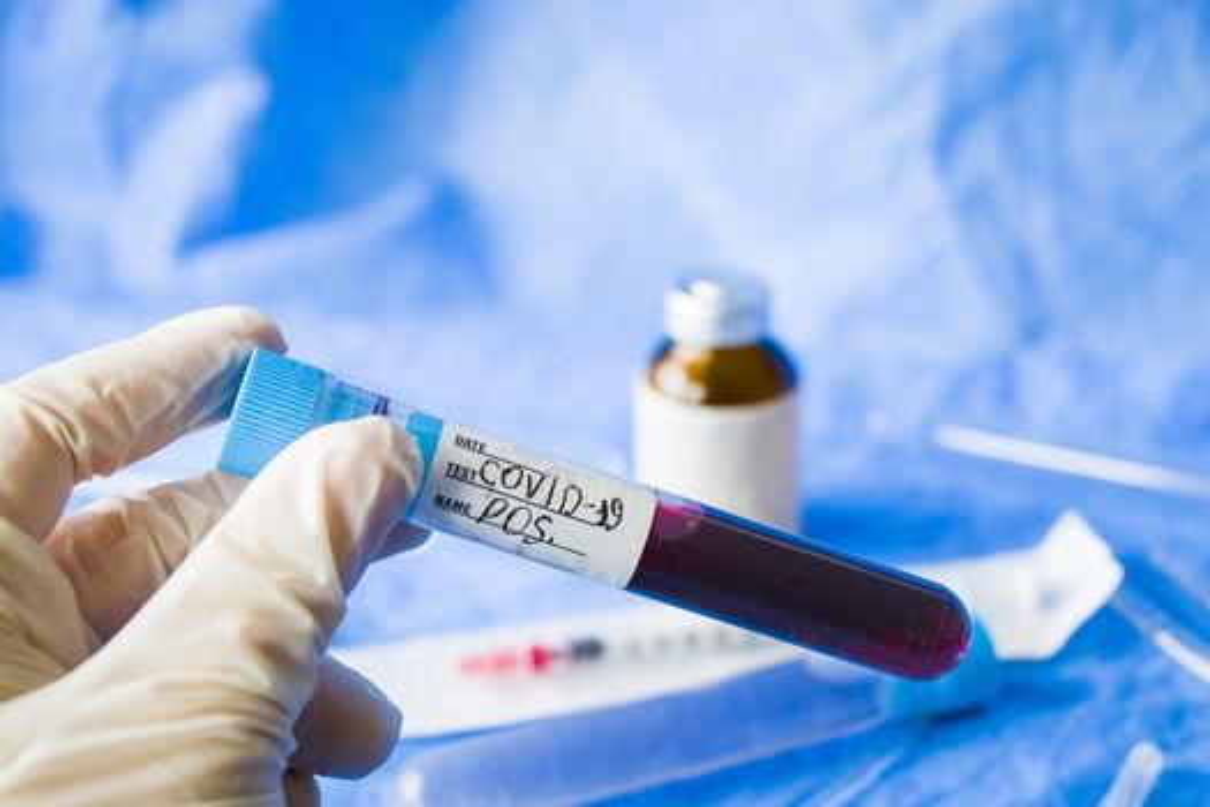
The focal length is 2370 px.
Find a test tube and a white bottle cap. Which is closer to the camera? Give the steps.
Test tube: at (621, 531), depth ≈ 33.8 cm
White bottle cap: at (715, 310), depth ≈ 43.5 cm
Compare the depths: 33.8 < 43.5
Closer: test tube
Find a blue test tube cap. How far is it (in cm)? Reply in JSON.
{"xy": [270, 411], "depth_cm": 33.6}
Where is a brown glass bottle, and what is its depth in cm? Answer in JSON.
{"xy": [720, 402], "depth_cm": 44.7}
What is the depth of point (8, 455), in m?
0.335
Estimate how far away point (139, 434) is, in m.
0.352
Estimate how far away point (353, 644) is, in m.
0.439
